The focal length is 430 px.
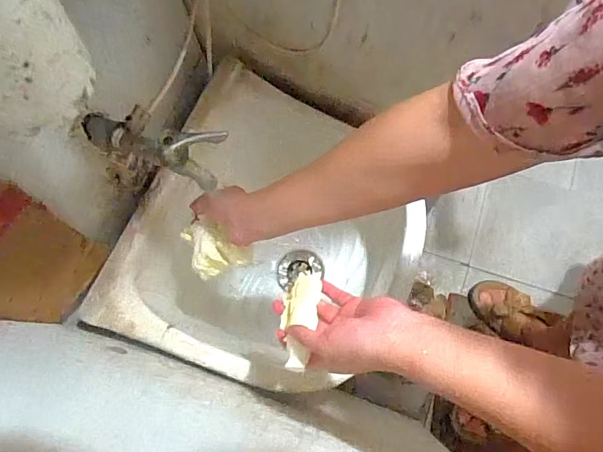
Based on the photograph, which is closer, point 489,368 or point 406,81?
point 489,368

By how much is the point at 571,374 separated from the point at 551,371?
0.012m

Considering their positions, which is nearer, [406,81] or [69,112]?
[69,112]

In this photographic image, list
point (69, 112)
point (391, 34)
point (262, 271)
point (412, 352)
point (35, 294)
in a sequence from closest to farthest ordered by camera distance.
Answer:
point (69, 112) < point (412, 352) < point (35, 294) < point (391, 34) < point (262, 271)

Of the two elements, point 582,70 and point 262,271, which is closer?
point 582,70

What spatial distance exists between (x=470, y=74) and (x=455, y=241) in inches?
34.36

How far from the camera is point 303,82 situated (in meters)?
0.654

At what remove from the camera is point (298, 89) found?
0.668 m

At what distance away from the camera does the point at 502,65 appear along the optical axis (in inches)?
11.14

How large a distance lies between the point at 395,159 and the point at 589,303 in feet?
1.967

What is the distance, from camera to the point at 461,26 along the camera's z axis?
0.481 metres

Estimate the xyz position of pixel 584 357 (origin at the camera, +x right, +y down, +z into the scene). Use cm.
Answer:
(48.8, 22.6, 74.0)

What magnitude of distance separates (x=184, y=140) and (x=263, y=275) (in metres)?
0.476

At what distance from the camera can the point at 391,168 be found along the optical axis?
359 mm

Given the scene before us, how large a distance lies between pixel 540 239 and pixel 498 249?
0.098 metres

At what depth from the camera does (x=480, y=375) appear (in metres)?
0.320

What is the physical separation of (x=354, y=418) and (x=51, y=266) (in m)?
0.485

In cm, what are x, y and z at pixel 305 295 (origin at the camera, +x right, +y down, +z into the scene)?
(0.4, 7.4, 45.9)

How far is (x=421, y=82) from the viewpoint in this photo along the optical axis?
0.562 metres

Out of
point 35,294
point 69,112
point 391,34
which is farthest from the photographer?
point 391,34

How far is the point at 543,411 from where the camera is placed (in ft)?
0.967

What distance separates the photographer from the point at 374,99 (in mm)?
621

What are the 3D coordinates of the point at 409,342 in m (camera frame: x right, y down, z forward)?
(0.087, 0.094, 0.346)
